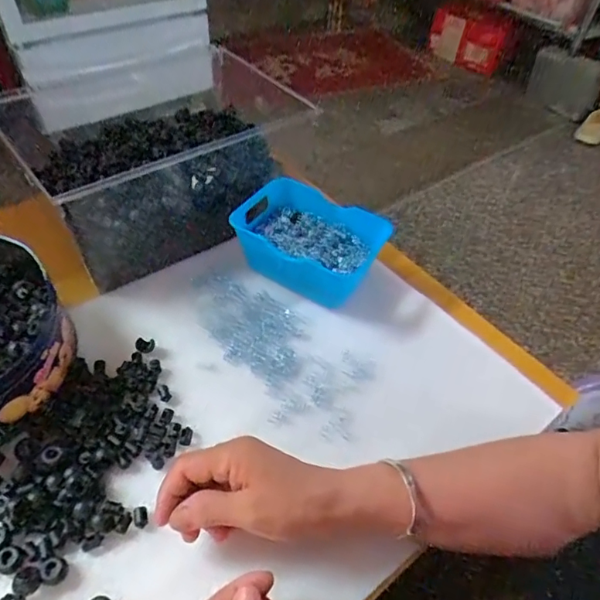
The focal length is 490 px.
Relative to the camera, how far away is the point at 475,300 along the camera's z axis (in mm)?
1228

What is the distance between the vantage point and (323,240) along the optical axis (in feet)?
1.77

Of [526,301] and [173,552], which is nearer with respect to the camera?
[173,552]

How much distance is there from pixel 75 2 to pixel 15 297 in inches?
46.87

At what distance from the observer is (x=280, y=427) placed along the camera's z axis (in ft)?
1.40

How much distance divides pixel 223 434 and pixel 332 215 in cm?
27.0

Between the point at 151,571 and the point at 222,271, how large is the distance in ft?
0.97

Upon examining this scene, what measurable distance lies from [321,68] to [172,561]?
0.46 m

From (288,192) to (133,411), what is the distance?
287 millimetres

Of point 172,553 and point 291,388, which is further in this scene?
point 291,388

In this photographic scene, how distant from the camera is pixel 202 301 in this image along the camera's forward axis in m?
0.51

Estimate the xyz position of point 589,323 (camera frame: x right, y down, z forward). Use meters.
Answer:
(0.719, 0.059, 1.215)

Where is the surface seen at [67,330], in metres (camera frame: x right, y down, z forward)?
(-0.210, 0.028, 0.443)

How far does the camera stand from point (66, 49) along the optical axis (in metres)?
1.39

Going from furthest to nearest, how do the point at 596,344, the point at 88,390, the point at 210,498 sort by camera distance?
the point at 596,344 → the point at 88,390 → the point at 210,498

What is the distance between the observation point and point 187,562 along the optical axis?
13.68 inches

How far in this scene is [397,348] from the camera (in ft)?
1.63

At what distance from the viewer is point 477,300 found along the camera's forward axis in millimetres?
1226

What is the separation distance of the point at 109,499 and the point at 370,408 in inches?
9.16

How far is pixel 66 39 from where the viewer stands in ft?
4.51

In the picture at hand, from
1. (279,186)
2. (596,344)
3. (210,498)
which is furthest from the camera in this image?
(596,344)

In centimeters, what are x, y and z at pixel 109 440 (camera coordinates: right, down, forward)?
(-15.6, 11.5, 40.2)

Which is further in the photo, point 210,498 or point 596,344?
point 596,344
